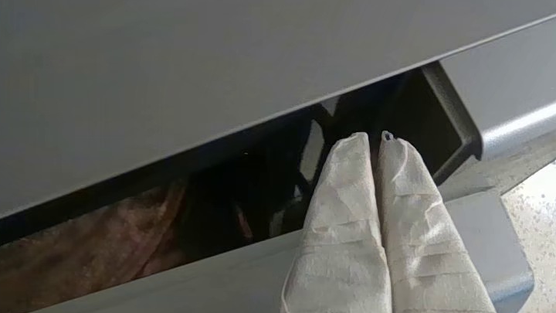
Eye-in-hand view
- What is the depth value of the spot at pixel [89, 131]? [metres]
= 0.128
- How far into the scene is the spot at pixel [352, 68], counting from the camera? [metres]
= 0.134
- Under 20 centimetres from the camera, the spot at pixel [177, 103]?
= yes
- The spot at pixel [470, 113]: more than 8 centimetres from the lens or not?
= yes
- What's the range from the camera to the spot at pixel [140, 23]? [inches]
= 5.5
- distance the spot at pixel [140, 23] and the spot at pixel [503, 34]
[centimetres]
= 10.1
